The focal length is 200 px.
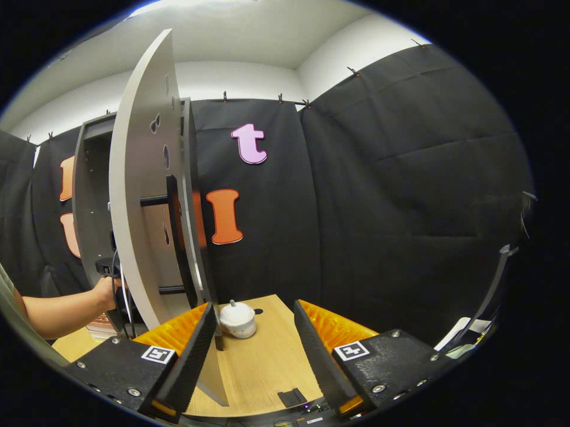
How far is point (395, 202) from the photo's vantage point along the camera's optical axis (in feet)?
1.973

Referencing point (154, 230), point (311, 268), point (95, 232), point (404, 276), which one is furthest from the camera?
point (311, 268)

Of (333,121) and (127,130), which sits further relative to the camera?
(333,121)

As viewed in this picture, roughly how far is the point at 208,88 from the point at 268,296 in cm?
123.6

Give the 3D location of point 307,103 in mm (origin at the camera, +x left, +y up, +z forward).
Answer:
(-146, 655, 847)

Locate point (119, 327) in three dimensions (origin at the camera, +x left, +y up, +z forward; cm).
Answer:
(43.6, -36.5, 27.4)

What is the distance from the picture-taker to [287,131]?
81.6 centimetres

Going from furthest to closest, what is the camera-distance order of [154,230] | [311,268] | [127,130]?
1. [311,268]
2. [154,230]
3. [127,130]

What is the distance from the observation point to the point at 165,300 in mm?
121

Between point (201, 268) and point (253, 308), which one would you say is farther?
point (253, 308)

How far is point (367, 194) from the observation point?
694 millimetres

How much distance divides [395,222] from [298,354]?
1.893ft

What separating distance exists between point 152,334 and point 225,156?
738 millimetres

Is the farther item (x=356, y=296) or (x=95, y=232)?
(x=356, y=296)

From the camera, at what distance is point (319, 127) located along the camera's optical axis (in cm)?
82.7

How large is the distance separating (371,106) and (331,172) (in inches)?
15.29

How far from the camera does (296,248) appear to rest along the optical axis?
33.45 inches

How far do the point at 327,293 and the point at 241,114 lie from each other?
106.4 cm

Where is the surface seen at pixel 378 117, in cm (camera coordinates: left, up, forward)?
(-37.3, 40.4, 57.2)

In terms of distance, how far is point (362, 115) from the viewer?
62.7 cm

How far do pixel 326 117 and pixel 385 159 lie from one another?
1.225 feet

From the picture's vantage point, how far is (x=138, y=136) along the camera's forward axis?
101mm

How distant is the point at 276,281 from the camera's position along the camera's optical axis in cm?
81.6
